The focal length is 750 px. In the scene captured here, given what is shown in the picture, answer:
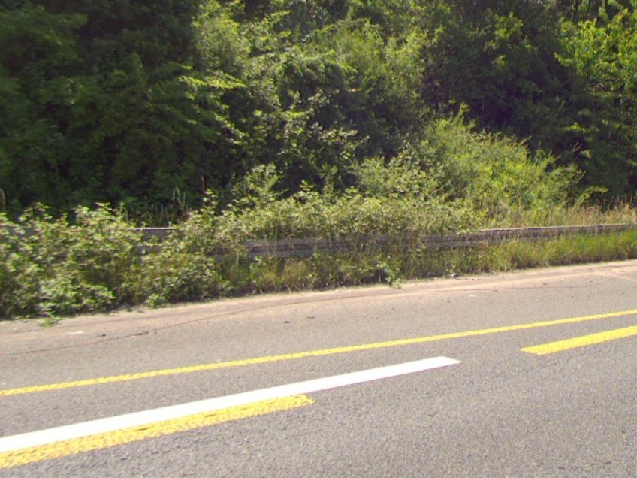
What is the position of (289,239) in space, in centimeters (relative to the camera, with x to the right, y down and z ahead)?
(-44, -1, 1247)

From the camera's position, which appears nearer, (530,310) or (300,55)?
(530,310)

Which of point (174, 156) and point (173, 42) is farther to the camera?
point (173, 42)

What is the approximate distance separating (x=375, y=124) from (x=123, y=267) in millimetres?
8858

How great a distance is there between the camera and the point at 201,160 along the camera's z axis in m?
15.3

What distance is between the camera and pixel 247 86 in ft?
53.3

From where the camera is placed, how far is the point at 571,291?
1093 centimetres

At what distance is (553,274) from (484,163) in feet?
19.6

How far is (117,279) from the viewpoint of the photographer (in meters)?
10.7

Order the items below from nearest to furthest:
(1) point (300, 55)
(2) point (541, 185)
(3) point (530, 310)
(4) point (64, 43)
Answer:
(3) point (530, 310) < (4) point (64, 43) < (1) point (300, 55) < (2) point (541, 185)

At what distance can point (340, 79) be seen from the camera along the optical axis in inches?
698

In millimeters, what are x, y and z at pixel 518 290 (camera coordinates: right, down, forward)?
(3062, 771, 11182)

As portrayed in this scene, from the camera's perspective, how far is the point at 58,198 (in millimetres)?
13624

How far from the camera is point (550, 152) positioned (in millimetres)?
22228

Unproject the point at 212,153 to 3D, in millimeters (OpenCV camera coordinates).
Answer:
(-2070, -1649, 15244)

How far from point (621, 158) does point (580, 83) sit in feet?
9.25

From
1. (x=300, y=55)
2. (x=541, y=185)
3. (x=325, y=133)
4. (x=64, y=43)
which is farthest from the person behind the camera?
(x=541, y=185)

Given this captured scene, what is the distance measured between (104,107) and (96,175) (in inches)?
47.1

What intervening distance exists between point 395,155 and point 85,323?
36.8ft

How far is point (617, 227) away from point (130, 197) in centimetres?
1065

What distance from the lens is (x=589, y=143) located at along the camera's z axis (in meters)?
24.0

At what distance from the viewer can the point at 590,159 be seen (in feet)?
74.5

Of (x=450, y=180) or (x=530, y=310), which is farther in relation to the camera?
(x=450, y=180)
